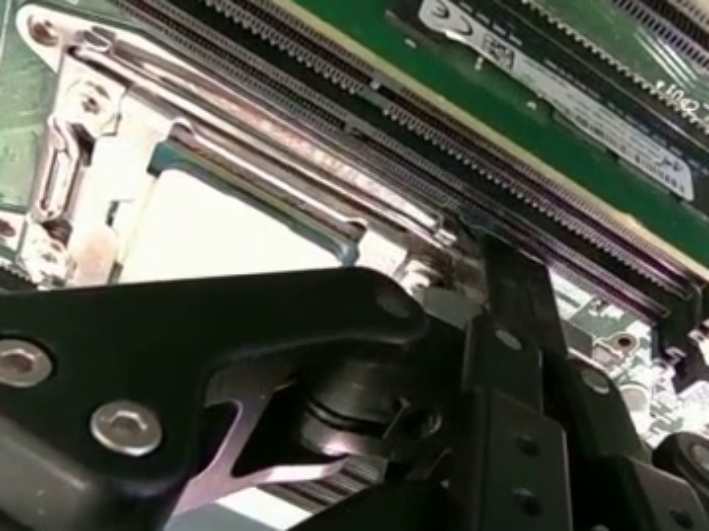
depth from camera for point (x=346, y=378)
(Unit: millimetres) About 107 millimetres from the camera.
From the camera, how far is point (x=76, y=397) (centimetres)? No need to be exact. Estimated at 8 centimetres.
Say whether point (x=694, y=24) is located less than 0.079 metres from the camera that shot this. Nope
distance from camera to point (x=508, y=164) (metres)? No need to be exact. The depth is 0.14 metres.
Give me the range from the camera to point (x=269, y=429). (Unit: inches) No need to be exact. 4 inches or so.
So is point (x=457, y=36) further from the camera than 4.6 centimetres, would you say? Yep
